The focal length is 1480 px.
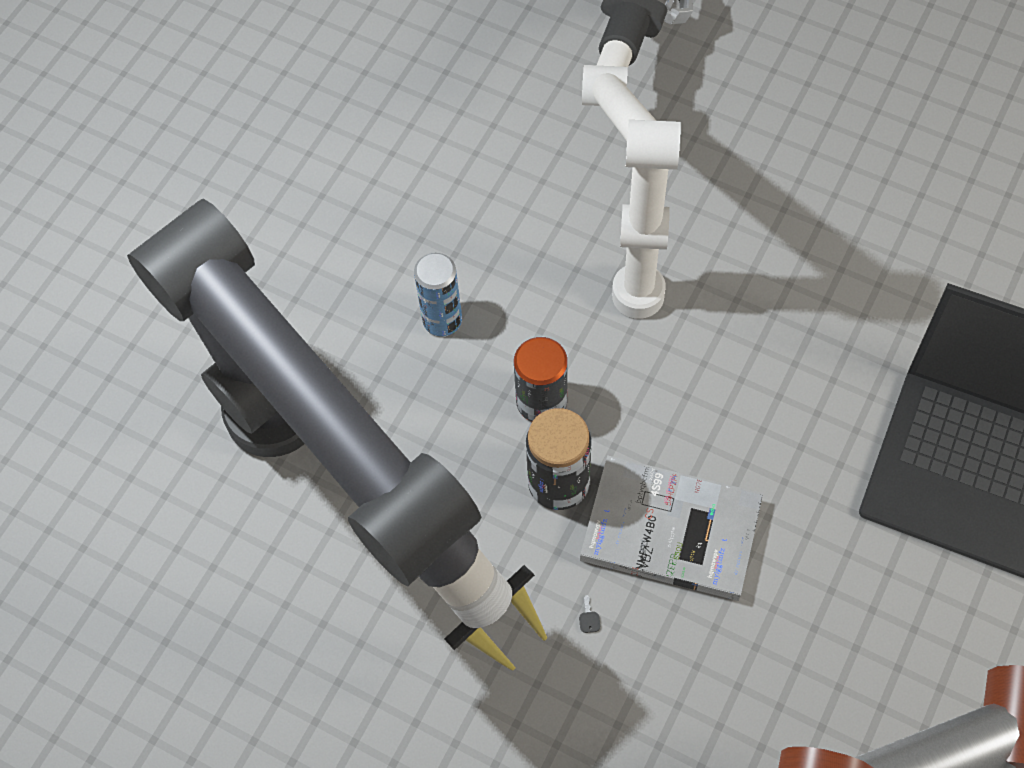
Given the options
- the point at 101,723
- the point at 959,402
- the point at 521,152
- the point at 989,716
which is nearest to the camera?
the point at 989,716

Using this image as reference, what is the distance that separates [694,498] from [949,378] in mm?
365

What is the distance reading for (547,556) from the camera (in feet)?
5.988

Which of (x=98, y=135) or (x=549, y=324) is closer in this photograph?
(x=549, y=324)

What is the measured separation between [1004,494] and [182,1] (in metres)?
1.369

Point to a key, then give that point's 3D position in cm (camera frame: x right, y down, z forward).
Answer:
(589, 618), at (9.3, 28.2, 178.5)

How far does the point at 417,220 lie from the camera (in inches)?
80.48

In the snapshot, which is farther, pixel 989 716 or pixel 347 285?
pixel 347 285

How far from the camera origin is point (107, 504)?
187.3 cm

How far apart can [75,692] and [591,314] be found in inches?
31.59

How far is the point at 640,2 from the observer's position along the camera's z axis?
2033mm

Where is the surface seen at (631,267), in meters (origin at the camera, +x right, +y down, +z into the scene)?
(0.152, -0.148, 1.882)

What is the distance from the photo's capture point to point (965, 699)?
1733 millimetres

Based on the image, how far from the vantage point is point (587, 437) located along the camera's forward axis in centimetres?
173.3

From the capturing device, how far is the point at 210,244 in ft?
5.284

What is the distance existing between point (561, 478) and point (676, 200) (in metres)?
0.497

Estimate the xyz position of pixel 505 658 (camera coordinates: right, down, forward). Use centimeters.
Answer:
(-0.7, 30.7, 165.9)

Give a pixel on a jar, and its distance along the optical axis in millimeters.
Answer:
[558, 459], 1721 millimeters

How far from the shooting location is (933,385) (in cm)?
189.8
